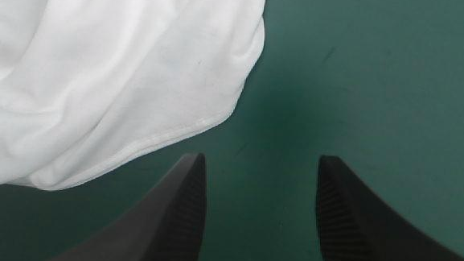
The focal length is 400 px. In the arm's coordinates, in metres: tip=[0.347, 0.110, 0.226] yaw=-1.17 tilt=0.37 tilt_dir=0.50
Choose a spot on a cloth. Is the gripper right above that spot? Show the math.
Cloth: pixel (133, 2)
Going straight down, the gripper lands at: (266, 128)
Error right in the picture ≈ -0.084 m
Error up in the picture ≈ 0.079 m
Picture right, in the arm's axes = (cos(yaw), sin(yaw)) = (cos(-1.17), sin(-1.17)) = (0.390, -0.921)
Picture up, in the arm's axes = (-sin(yaw), cos(yaw)) = (0.921, 0.390)
Move = error right × picture right + error up × picture up = -0.084 × (0.390, -0.921) + 0.079 × (0.921, 0.390) = (0.040, 0.108) m
New position = tip + move = (0.347, 0.110) + (0.040, 0.108) = (0.387, 0.218) m
Length of the move = √(0.040² + 0.108²) = 0.115 m
Lined up (within 0.02 m)? 0.115 ≥ 0.02, so no
